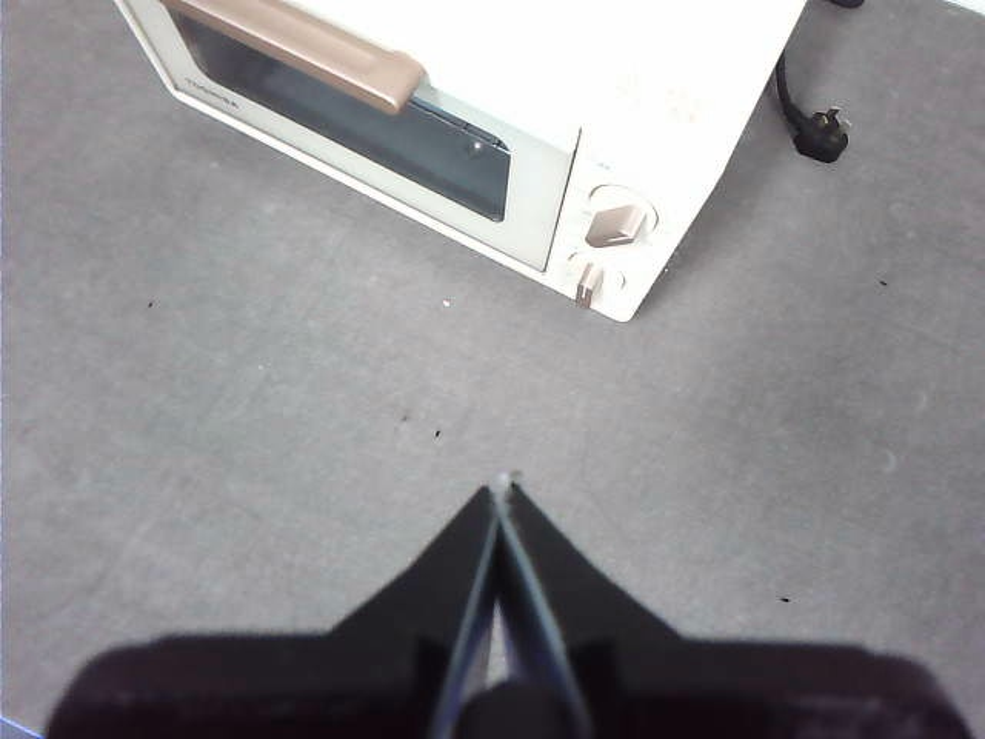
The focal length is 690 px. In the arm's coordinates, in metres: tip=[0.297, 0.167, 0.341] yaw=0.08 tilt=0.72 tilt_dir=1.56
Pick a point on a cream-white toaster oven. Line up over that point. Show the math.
Cream-white toaster oven: pixel (559, 137)
Spot straight below the gripper: (456, 583)
Offset right in the image ~ 0.035 m
Offset up in the image ~ 0.191 m
Image right, in the arm's axes = (cos(yaw), sin(yaw)) = (cos(0.08), sin(0.08)) = (0.997, 0.080)
Image up, in the arm's axes = (-sin(yaw), cos(yaw)) = (-0.080, 0.997)
Move = offset right * image right + offset up * image up = 0.035 * (0.997, 0.080) + 0.191 * (-0.080, 0.997) = (0.020, 0.193) m
Goal = tip + move = (0.297, 0.167) + (0.020, 0.193) = (0.317, 0.360) m
Distance to move = sqrt(0.020**2 + 0.193**2) = 0.194 m
Already lined up (within 0.02 m)? 0.194 >= 0.02, so no
